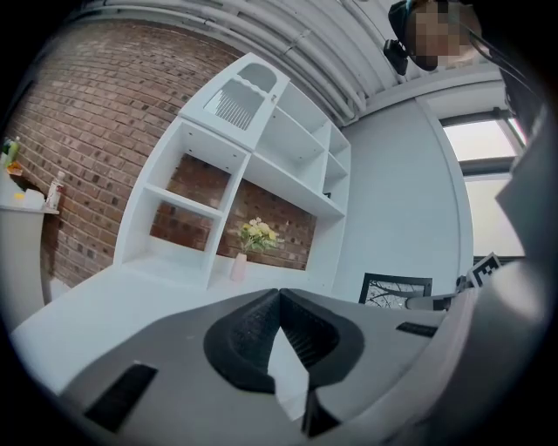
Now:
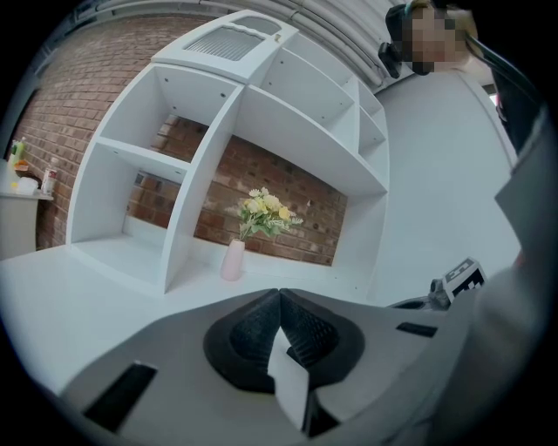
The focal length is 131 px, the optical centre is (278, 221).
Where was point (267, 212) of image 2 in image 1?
[261, 235]
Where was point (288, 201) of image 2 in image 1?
[272, 222]
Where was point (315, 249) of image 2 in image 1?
[292, 258]
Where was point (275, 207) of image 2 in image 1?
[267, 231]
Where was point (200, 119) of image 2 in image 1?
[209, 162]
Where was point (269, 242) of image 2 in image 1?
[259, 254]
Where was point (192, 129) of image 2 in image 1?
[199, 165]
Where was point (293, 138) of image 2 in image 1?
[278, 183]
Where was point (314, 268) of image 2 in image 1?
[292, 272]
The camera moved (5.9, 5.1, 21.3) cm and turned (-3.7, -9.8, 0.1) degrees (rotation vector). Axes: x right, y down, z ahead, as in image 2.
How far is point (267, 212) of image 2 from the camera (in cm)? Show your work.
Match in image 1: (261, 235)
Lens distortion: small
Corrected for the turn = (261, 235) rotated by (3.7, 9.8, -0.1) degrees = (284, 226)
Disparity in x = 284 − 267 = 17 px
Pixels from centre = 284 − 278 = 6 px
Depth = (focal length × move right − pixels from centre × move ahead) ÷ disparity = (131 × 5.9 − 6 × 21.3) ÷ 17 = (772.9 − 127.8) ÷ 17 = 645.1 ÷ 17 = 37.9 cm
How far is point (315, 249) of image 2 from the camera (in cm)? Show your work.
Match in image 1: (292, 258)
Lens distortion: small
Corrected for the turn = (292, 258) rotated by (3.7, 9.8, -0.1) degrees = (315, 250)
Disparity in y = 250 − 249 = 1 px, too small to triangulate
Estimated depth ≈ 73.2 cm
